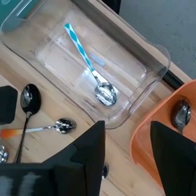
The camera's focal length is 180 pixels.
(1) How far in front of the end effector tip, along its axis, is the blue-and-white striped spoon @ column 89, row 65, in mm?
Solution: Roughly 283 mm.
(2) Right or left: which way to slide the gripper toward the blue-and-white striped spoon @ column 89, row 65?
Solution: Should be left.
